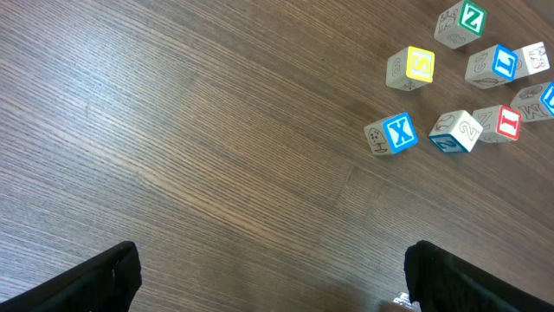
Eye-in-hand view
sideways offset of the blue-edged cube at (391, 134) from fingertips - Right 101 millimetres.
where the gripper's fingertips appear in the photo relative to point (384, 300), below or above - Above.
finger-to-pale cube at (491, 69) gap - 316 millimetres.
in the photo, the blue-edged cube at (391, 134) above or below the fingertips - Above.
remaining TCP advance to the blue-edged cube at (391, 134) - 159 millimetres.
